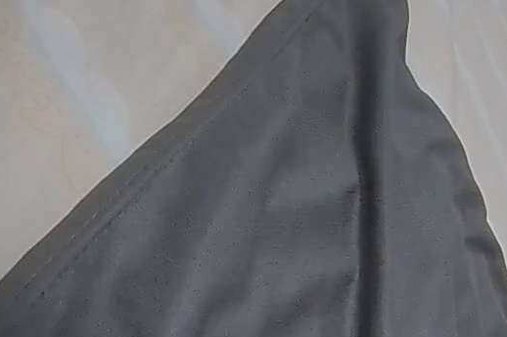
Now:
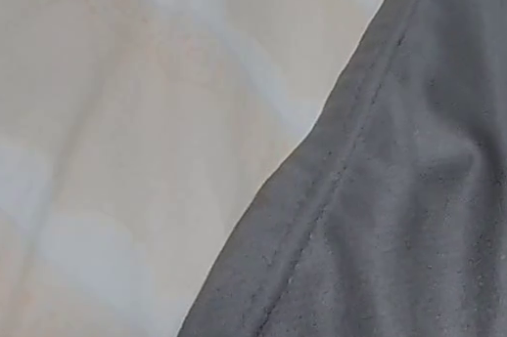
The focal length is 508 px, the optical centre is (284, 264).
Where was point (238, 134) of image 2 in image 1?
out of view
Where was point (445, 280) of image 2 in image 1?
out of view
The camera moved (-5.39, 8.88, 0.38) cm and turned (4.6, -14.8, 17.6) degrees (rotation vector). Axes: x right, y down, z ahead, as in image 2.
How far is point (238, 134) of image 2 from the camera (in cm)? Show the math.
Same point in image 1: out of view, so can't triangulate
Depth ~ 13.1 cm
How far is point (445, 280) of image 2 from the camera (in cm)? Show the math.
Same point in image 1: out of view, so can't triangulate
Depth ~ 14.0 cm
